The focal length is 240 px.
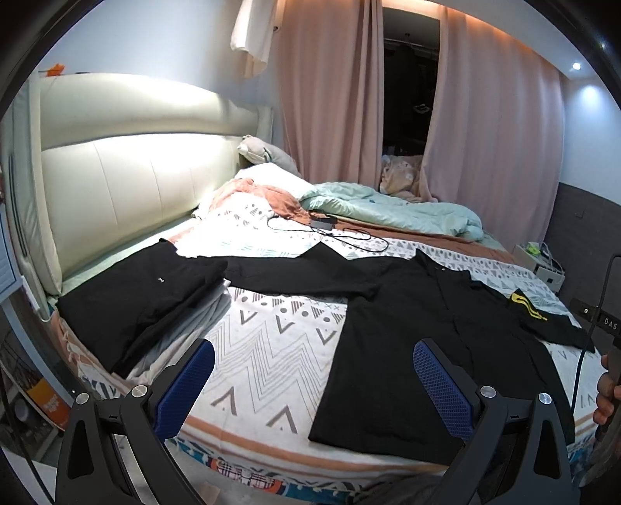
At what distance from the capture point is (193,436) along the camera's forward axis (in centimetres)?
21.8

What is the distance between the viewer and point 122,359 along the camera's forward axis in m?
0.22

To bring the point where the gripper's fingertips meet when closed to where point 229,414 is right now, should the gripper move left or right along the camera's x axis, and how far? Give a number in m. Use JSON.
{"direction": "left", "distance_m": 0.103}

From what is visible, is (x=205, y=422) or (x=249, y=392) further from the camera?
(x=249, y=392)

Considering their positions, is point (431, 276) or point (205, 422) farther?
point (431, 276)

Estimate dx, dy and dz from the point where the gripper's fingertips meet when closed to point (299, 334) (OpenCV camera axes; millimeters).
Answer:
(-21, 78, 277)

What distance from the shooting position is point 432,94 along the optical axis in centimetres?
147.7

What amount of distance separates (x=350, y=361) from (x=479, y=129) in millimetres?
1840

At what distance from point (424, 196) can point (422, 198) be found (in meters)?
0.02

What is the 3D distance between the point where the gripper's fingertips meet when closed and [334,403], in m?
0.20

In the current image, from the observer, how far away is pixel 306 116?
146.4cm

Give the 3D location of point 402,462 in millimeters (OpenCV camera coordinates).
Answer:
(110, 234, 204)

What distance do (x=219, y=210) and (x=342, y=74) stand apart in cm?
131.3

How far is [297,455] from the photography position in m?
0.22

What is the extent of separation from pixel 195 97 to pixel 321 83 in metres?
0.96

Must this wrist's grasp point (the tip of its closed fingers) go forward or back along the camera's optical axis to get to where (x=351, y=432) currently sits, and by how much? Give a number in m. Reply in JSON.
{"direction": "forward", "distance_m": 0.106}

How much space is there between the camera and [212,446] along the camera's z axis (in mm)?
217

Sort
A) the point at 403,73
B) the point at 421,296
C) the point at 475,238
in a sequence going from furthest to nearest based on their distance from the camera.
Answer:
the point at 403,73 > the point at 475,238 > the point at 421,296

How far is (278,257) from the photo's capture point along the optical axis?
0.68 m

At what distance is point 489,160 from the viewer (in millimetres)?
1263

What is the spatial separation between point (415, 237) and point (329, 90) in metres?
1.20

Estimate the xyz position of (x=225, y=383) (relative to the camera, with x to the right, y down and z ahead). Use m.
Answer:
(-0.119, 0.157, 0.290)

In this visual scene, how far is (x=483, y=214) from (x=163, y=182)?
2001 mm

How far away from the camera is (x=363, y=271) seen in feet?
2.13

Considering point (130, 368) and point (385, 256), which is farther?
point (385, 256)

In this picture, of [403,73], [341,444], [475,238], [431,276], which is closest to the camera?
[341,444]

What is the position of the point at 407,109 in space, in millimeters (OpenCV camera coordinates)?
(793, -1323, 1539)
